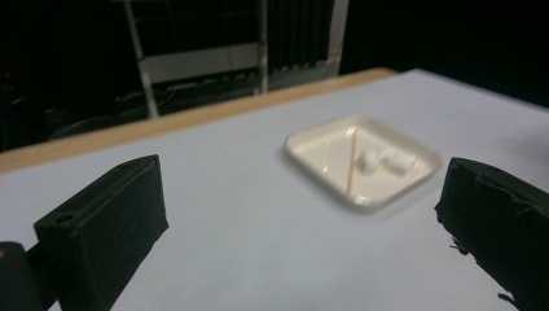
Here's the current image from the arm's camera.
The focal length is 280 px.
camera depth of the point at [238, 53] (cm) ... 180.7
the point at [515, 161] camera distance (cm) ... 36.0
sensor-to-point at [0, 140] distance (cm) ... 116.6
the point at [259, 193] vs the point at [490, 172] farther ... point at [259, 193]
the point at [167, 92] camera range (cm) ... 200.8
